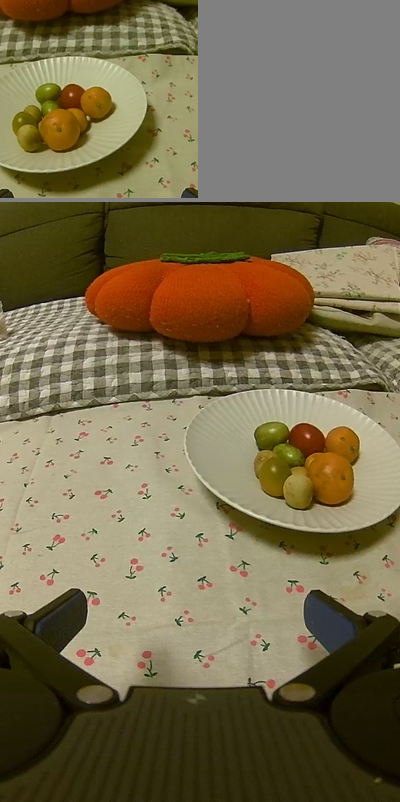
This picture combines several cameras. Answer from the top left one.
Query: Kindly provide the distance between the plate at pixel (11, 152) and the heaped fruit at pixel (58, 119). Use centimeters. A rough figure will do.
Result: ~6 cm
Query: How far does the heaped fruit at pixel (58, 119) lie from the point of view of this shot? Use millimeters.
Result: ~265 mm
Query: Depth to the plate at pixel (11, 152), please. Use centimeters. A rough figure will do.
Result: ~27 cm
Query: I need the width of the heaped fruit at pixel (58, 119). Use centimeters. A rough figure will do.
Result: ~4 cm
